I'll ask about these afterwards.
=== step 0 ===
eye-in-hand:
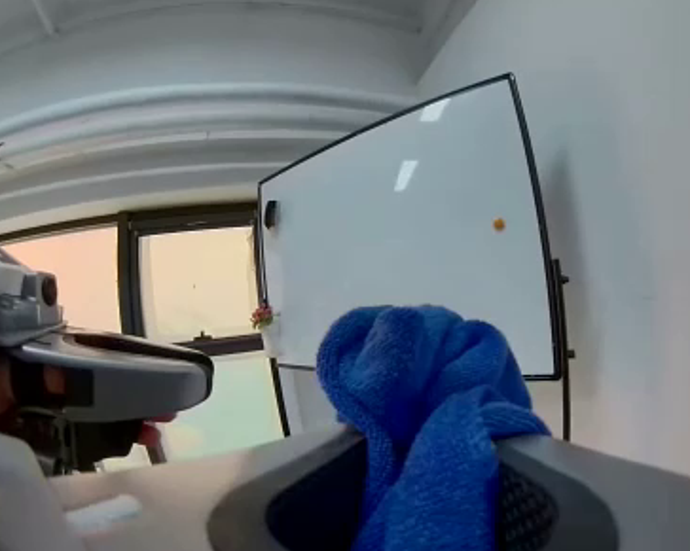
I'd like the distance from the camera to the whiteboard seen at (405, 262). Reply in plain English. The distance from the camera to the whiteboard seen at (405, 262) comes out to 91.5 centimetres.
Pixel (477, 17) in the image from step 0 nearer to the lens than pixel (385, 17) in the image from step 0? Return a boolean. True
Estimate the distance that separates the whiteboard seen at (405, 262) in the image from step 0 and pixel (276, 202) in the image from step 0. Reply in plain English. In the real scene, the whiteboard seen at (405, 262) in the image from step 0 and pixel (276, 202) in the image from step 0 are separated by 73.5 centimetres, point to point.
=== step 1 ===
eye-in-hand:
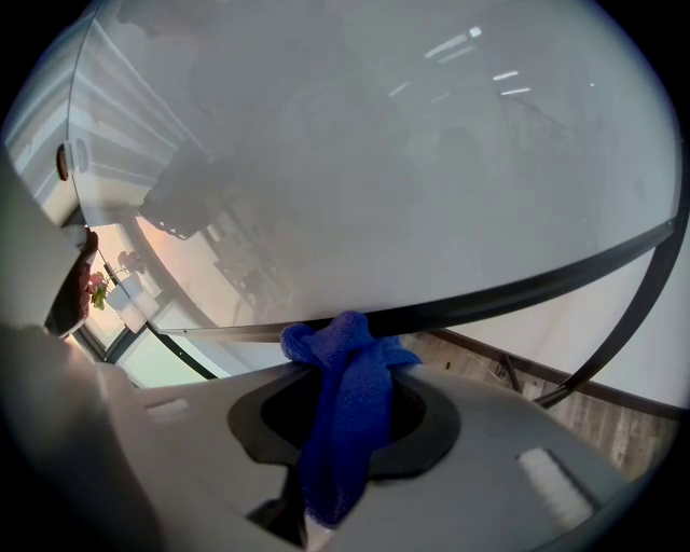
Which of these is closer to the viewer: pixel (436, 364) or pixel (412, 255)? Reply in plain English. In the comparison between pixel (436, 364) and pixel (412, 255), the closer to the camera is pixel (412, 255).
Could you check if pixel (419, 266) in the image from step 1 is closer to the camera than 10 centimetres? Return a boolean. True
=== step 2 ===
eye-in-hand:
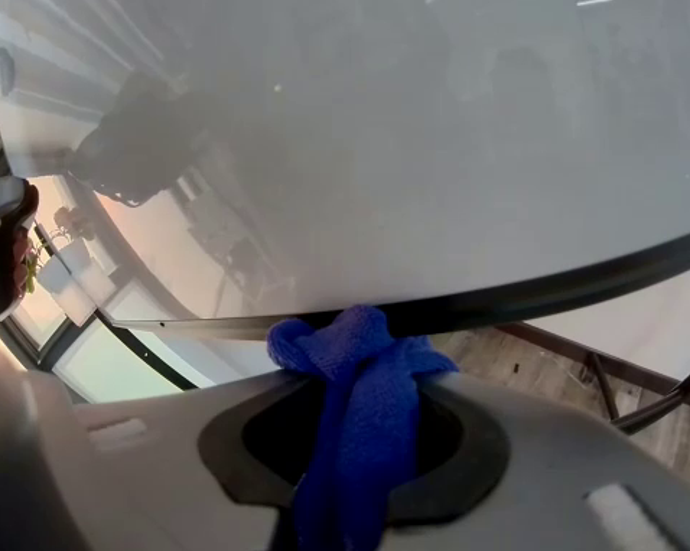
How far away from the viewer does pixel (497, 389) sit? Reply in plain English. The depth of pixel (497, 389) is 6.9 centimetres.
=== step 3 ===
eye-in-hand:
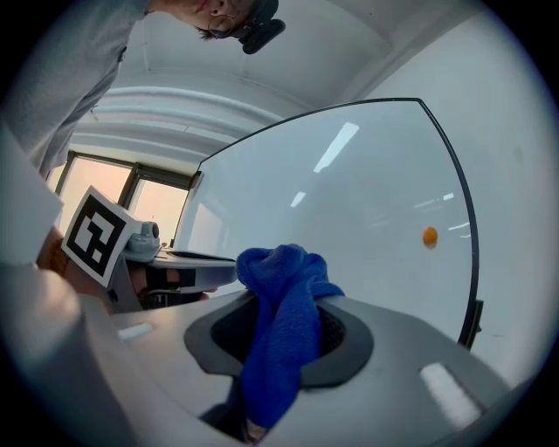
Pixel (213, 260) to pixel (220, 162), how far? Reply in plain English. The vector from pixel (213, 260) to pixel (220, 162) has a length of 64.5 centimetres.
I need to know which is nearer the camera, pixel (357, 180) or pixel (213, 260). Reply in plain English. Between pixel (357, 180) and pixel (213, 260), the one closer to the camera is pixel (213, 260).
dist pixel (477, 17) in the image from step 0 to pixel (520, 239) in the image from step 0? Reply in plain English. The real-world distance between pixel (477, 17) in the image from step 0 and pixel (520, 239) in the image from step 0 is approximately 136.5 centimetres.
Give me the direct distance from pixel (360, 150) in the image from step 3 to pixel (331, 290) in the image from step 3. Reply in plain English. The direct distance between pixel (360, 150) in the image from step 3 and pixel (331, 290) in the image from step 3 works out to 34.1 centimetres.
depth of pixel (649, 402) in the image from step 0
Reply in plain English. The distance from the camera to pixel (649, 402) in the image from step 0 comes out to 49.2 centimetres.
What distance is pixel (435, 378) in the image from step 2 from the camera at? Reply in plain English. Pixel (435, 378) in the image from step 2 has a depth from the camera of 8.3 centimetres.
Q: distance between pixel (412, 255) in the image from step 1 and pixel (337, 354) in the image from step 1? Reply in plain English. A straight line from pixel (412, 255) in the image from step 1 to pixel (337, 354) in the image from step 1 would be 6.3 centimetres long.
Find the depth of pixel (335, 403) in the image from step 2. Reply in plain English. The estimated depth of pixel (335, 403) in the image from step 2 from the camera is 8.7 centimetres.
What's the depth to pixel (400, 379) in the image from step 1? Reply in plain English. The distance between the lens and pixel (400, 379) in the image from step 1 is 7.0 centimetres.
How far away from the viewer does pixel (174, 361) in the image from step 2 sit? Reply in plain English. Pixel (174, 361) in the image from step 2 is at a depth of 68.9 centimetres.
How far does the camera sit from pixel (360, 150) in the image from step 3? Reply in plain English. Pixel (360, 150) in the image from step 3 is at a depth of 27.7 centimetres.
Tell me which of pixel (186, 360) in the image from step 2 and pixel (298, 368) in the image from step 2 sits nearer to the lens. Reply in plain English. Measured from the camera, the closer of pixel (186, 360) in the image from step 2 and pixel (298, 368) in the image from step 2 is pixel (298, 368) in the image from step 2.
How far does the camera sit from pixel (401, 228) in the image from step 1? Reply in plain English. The camera sees pixel (401, 228) in the image from step 1 at a depth of 6.7 centimetres.
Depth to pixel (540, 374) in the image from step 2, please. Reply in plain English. From where the picture was taken, pixel (540, 374) in the image from step 2 is about 63.3 centimetres away.
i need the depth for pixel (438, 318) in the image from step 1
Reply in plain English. Looking through the camera, pixel (438, 318) in the image from step 1 is about 7.8 centimetres away.
